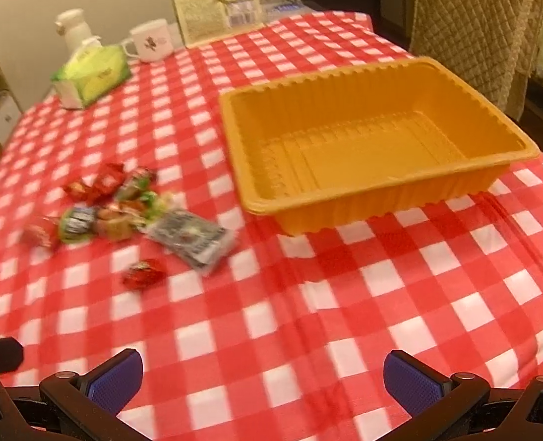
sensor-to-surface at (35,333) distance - 293 mm.
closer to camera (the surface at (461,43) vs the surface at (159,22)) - The surface at (159,22).
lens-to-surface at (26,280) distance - 346 mm.
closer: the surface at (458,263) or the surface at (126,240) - The surface at (458,263).
